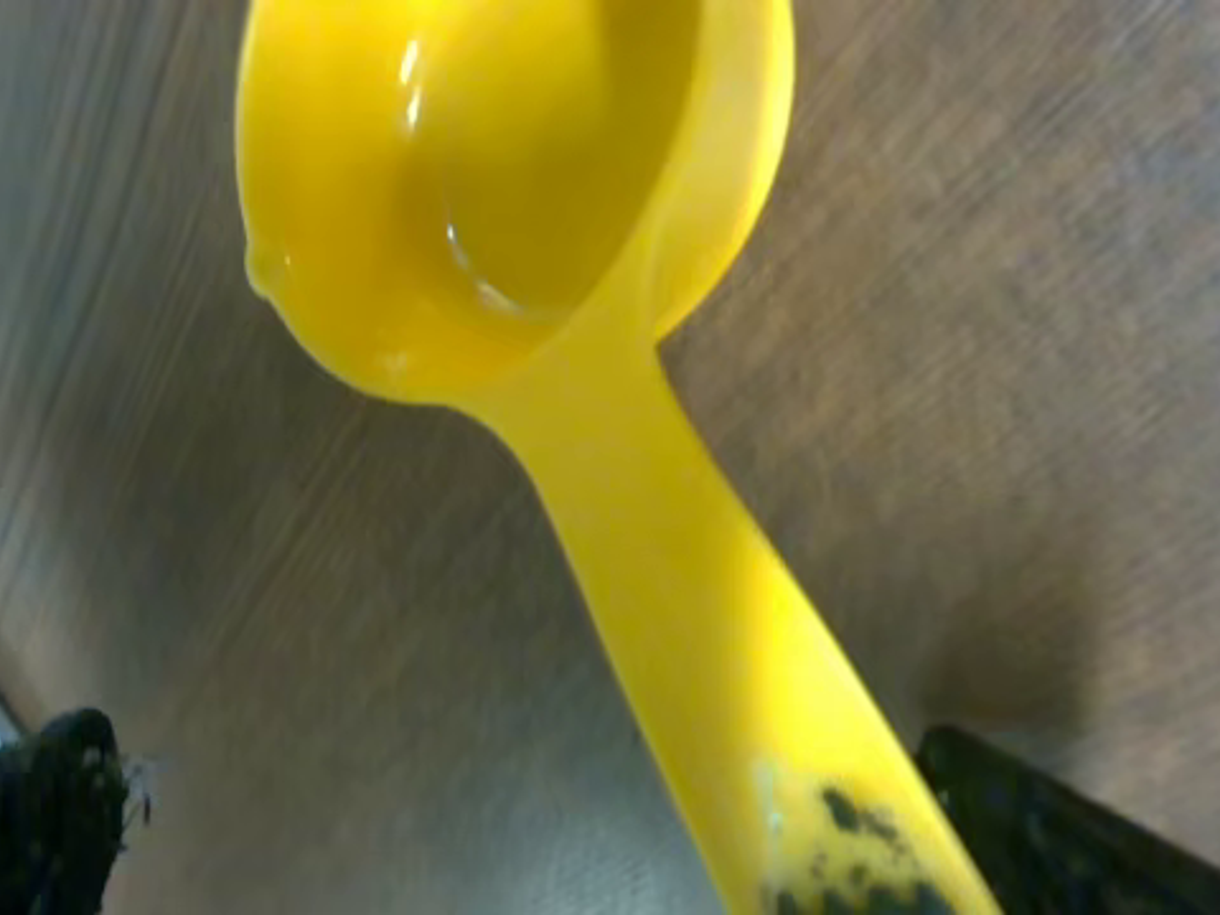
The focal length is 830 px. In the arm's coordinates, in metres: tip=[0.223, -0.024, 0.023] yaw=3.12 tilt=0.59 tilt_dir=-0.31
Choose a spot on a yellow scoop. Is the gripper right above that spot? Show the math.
Yellow scoop: pixel (509, 153)
Where the gripper would land: (646, 641)
Offset right in the picture ≈ -0.021 m
Offset up in the picture ≈ 0.069 m
Picture right, in the arm's axes = (cos(yaw), sin(yaw)) = (cos(3.12), sin(3.12)) = (-1.000, 0.022)
Picture up, in the arm's axes = (-sin(yaw), cos(yaw)) = (-0.022, -1.000)
Move = offset right · picture right + offset up · picture up = -0.021 · (-1.000, 0.022) + 0.069 · (-0.022, -1.000) = (0.019, -0.069) m
New position = tip + move = (0.223, -0.024) + (0.019, -0.069) = (0.242, -0.093) m
Length of the move = √(0.019² + (-0.069)²) = 0.072 m
Lined up (within 0.02 m)? 0.072 ≥ 0.02, so no
